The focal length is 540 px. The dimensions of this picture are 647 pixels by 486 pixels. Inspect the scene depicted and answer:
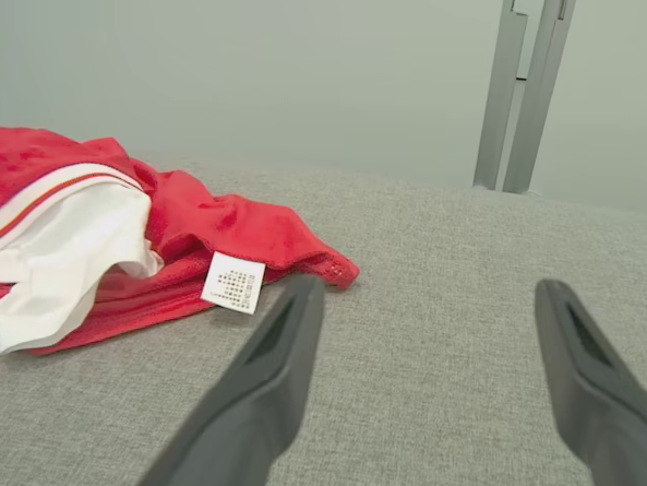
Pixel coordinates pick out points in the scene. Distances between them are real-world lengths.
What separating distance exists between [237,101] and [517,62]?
0.37 meters

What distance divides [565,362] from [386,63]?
0.65 metres

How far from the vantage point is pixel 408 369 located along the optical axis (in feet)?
0.81

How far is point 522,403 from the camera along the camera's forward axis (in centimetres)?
22.8

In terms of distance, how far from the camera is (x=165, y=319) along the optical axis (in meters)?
0.28

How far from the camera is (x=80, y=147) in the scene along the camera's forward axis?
0.34 m

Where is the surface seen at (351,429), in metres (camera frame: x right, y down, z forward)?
(0.012, 0.078, 0.221)

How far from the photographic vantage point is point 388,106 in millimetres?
709

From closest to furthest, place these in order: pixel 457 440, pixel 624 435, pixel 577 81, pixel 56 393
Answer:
1. pixel 624 435
2. pixel 457 440
3. pixel 56 393
4. pixel 577 81

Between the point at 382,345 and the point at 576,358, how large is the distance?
7.36 inches

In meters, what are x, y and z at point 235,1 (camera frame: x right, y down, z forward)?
(-0.103, -0.295, 0.691)

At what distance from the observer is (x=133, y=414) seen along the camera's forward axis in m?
0.23

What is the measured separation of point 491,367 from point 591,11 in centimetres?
53.4

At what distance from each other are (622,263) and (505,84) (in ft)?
1.31

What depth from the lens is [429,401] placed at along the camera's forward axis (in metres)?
0.23

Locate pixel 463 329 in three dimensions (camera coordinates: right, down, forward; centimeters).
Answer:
(7.3, 4.5, 27.1)

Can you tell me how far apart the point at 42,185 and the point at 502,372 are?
0.850 feet

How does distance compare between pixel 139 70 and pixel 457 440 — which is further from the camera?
pixel 139 70

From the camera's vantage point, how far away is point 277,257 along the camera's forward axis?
29.5 centimetres

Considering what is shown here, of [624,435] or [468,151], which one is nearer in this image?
[624,435]

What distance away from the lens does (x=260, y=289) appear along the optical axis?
0.30m

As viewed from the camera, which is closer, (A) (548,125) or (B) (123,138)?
(A) (548,125)

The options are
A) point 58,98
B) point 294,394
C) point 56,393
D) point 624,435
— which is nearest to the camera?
point 624,435
